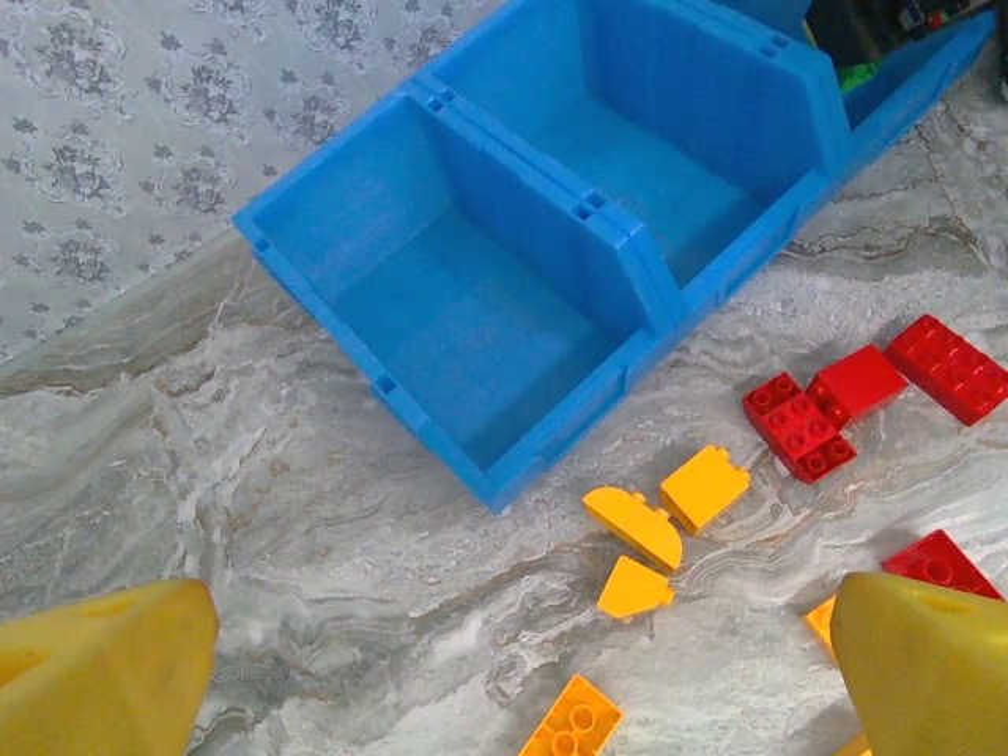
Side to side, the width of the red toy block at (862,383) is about 0.033 metres.
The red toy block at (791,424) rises 0.024 metres from the table.
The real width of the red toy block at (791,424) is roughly 0.035 metres.
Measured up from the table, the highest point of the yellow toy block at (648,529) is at 0.032 metres.
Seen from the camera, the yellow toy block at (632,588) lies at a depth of 0.333 metres.
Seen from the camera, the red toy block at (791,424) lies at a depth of 0.362 metres.
